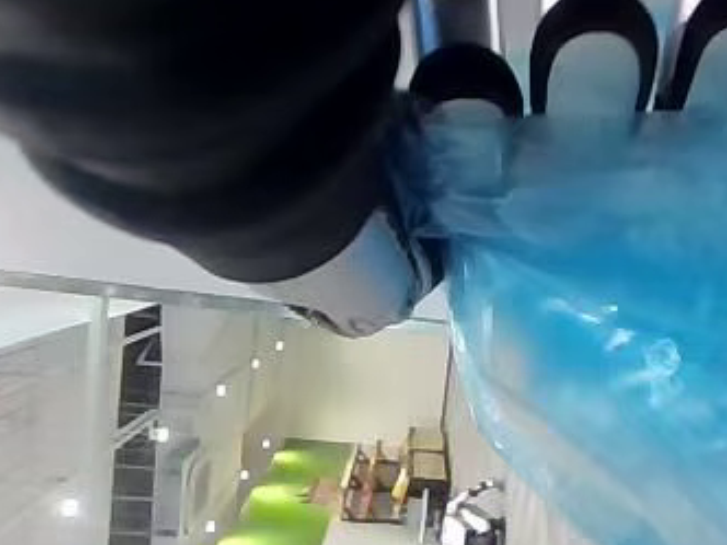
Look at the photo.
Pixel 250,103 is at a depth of 51 mm.
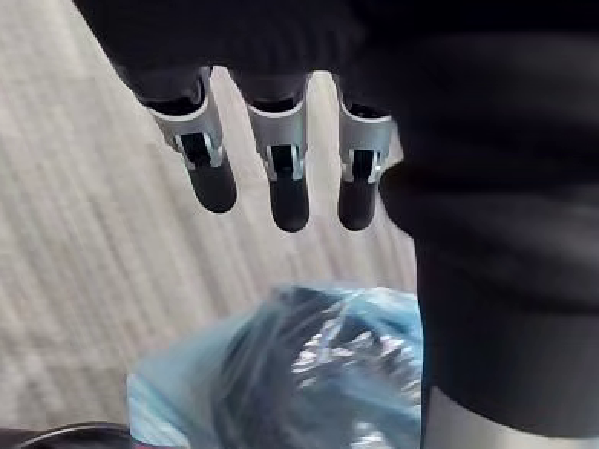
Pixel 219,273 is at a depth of 777 mm.
